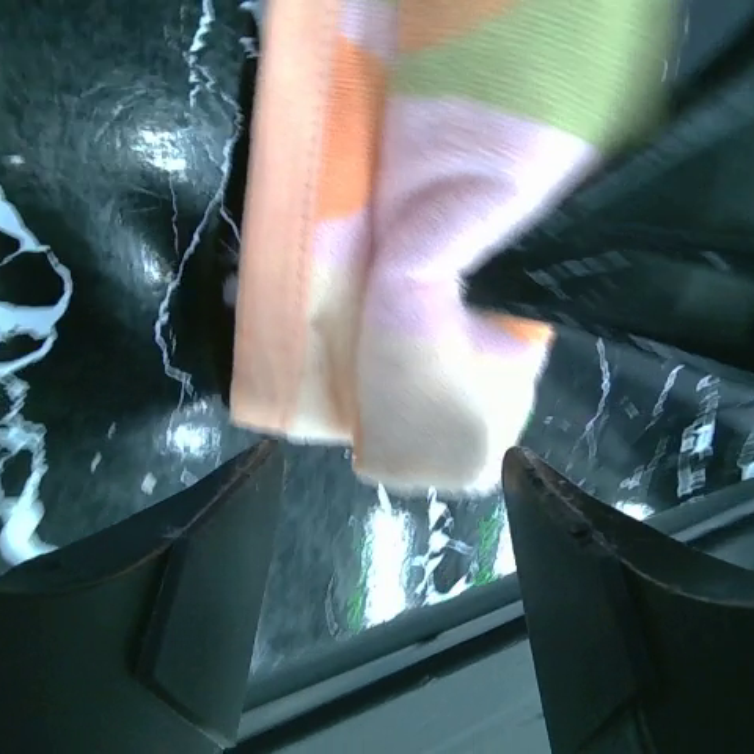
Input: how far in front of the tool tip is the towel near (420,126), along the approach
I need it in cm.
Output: 4.2cm
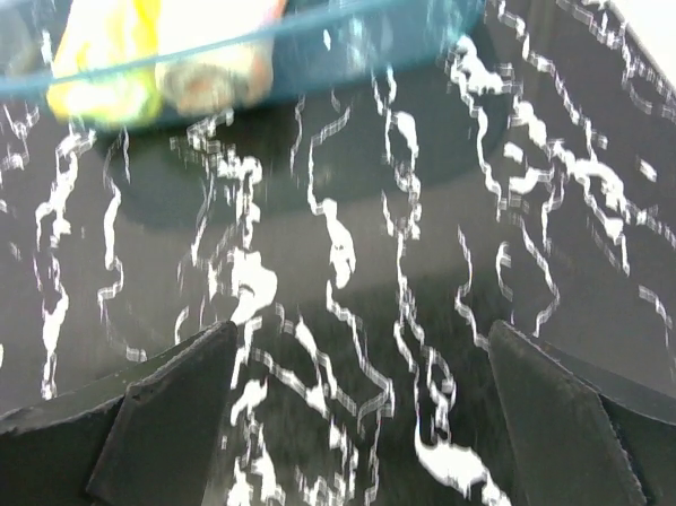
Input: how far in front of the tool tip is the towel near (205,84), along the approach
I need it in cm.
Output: 17.6cm
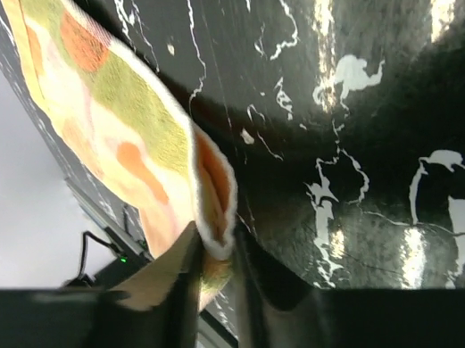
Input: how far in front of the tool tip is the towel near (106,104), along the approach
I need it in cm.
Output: 7.9cm
